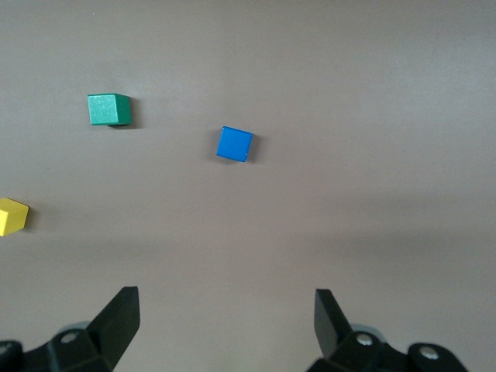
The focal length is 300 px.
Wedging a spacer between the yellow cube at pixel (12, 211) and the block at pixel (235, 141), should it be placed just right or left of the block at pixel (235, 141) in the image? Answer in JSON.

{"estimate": "left"}

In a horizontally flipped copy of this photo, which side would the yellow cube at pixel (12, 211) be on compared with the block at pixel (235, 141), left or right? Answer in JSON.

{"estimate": "right"}

